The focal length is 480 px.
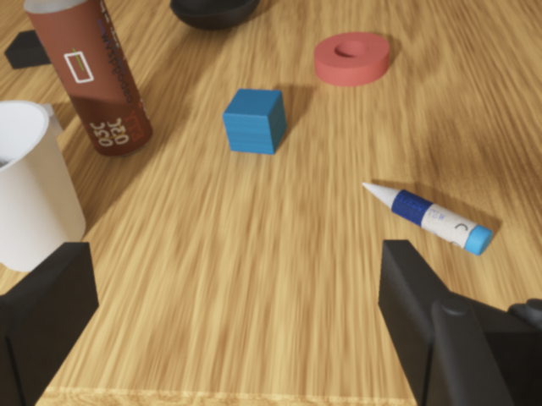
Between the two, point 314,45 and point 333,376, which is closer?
point 333,376

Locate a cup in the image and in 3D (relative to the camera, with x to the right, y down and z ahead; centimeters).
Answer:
[33, 189], at (-14.3, -0.8, 28.7)

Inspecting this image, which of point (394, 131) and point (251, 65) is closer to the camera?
point (394, 131)

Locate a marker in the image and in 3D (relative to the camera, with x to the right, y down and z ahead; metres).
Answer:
(434,218), at (0.101, 0.010, 0.294)

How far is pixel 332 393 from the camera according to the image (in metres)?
0.241

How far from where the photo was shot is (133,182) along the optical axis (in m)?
0.384

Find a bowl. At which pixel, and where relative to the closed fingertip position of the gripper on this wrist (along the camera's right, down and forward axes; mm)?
[212,8], offset (-65, -265, 479)

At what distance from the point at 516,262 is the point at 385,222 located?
0.265 ft

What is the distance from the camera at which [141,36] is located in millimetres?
583

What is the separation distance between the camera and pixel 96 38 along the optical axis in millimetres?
339

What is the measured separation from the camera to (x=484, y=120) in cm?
37.9

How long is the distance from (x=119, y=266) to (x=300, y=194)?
13.6cm

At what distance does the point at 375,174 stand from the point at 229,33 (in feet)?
0.976

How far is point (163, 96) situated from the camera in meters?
0.474

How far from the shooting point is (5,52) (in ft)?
1.800

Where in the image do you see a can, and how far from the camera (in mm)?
(93,73), 351 mm

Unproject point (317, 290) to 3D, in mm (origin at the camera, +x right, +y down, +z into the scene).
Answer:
(28, 53, 287)

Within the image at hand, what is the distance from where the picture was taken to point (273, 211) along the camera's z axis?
339 mm

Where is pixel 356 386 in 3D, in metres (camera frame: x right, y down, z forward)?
(0.044, 0.093, 0.243)

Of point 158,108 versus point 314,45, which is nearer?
point 158,108

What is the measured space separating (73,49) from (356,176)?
8.76 inches

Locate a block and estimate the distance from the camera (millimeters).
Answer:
(255, 121), 363 millimeters
